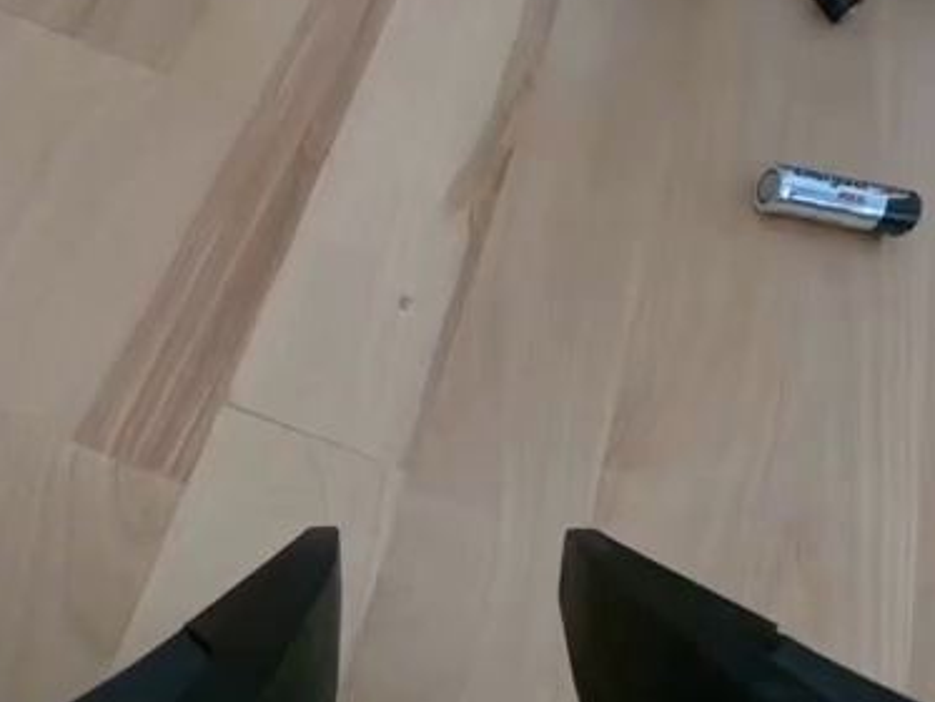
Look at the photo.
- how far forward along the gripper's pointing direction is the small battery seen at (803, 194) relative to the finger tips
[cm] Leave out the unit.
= 16
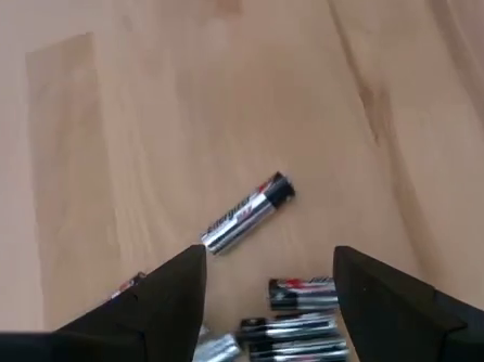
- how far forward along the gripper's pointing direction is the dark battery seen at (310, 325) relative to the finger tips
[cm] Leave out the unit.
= 3
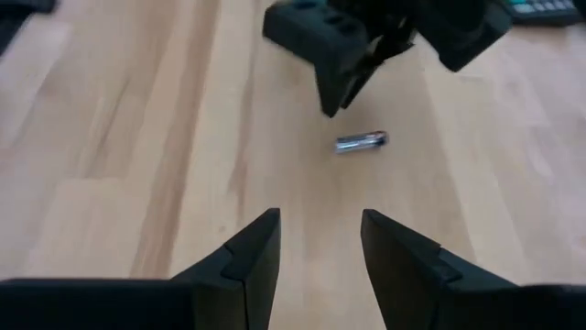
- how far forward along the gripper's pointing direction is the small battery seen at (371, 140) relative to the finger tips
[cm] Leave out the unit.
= 18
